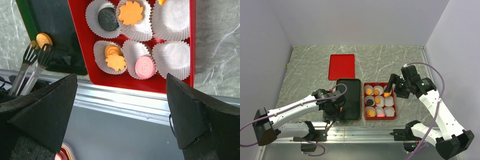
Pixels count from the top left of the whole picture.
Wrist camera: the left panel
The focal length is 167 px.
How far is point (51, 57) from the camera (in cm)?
45.4
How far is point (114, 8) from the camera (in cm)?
31.0
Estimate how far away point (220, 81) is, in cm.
29.6
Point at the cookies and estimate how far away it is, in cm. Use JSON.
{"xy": [131, 13], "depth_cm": 29.0}
